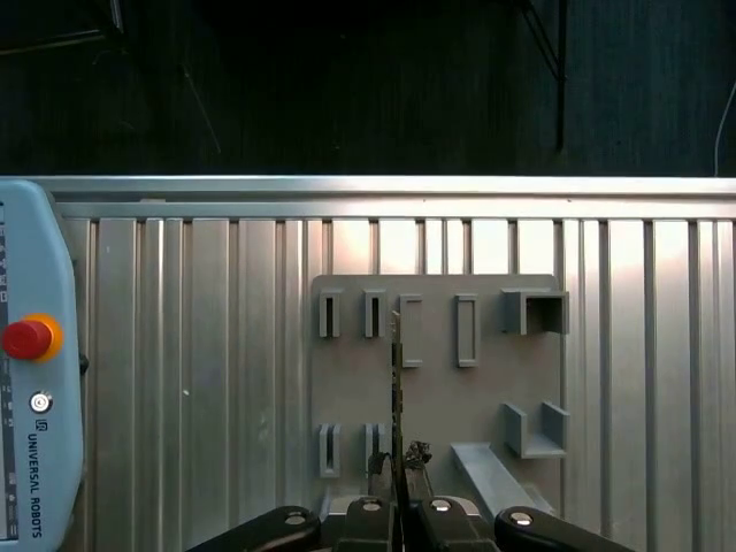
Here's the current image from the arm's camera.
1. Which one is more in the foreground, the spot at pixel column 667, row 282 or the spot at pixel column 582, row 25?
the spot at pixel column 667, row 282
2. Which one is more in the foreground, the spot at pixel column 380, row 373 or the spot at pixel column 673, row 86?
the spot at pixel column 380, row 373
3. Can you tell how far the spot at pixel column 658, row 253 is from the camera? No need to be exact. Write numbers in words.
thirty-nine centimetres
